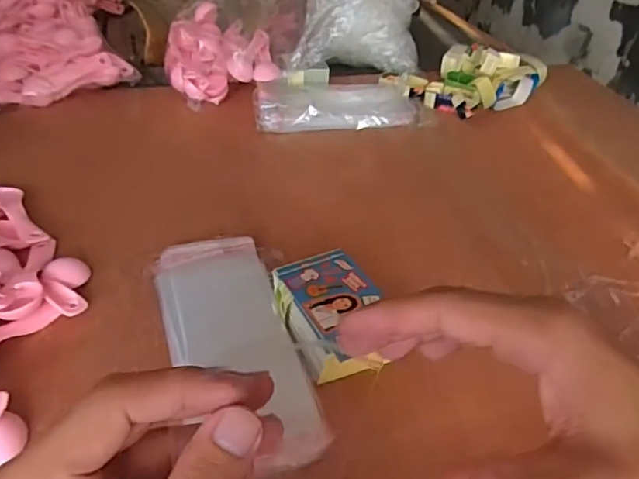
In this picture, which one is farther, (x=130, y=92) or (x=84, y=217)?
(x=130, y=92)

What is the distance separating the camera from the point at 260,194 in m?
0.596

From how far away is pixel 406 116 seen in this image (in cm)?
74.6

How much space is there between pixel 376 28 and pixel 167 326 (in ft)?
2.011

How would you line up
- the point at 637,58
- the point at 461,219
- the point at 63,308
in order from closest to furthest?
the point at 63,308, the point at 461,219, the point at 637,58

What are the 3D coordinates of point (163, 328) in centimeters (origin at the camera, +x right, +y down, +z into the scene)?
(-11.9, 6.8, 42.8)

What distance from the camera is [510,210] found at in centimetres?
59.6

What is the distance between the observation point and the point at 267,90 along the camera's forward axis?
0.786 meters

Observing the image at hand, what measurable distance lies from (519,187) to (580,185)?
7.9cm

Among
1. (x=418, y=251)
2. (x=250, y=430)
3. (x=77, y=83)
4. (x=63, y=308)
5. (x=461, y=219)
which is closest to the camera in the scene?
(x=250, y=430)

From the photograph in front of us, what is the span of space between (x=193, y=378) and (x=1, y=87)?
716 millimetres

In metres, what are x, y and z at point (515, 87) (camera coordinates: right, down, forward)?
(0.306, -0.237, 0.852)

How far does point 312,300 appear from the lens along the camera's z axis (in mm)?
406

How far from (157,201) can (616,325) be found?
1.465 ft

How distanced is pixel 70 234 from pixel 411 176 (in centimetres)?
36.2

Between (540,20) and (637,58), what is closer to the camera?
(637,58)

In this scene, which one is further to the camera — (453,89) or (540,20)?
(540,20)

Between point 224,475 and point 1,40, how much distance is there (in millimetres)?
831

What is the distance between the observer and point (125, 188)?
1.938ft

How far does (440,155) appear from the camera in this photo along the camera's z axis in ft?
2.231

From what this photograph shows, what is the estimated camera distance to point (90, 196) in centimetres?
57.4

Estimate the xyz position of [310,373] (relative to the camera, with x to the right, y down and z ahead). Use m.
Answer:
(-0.006, 0.096, 0.397)

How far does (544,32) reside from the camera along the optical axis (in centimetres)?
191.5
